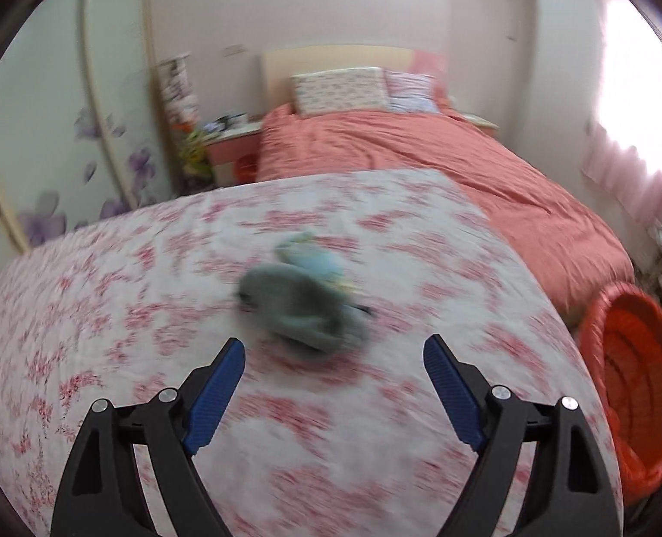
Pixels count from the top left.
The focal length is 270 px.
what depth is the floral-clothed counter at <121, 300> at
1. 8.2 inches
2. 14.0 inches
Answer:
1
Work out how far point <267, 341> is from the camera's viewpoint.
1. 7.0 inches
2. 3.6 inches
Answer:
1
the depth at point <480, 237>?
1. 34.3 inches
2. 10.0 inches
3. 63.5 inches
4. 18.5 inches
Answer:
2
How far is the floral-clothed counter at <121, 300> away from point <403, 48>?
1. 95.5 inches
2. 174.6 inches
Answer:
1
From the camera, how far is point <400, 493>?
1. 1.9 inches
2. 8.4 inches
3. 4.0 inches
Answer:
3
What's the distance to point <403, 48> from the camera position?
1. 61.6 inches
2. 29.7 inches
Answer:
1
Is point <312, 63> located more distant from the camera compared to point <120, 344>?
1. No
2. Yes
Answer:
2
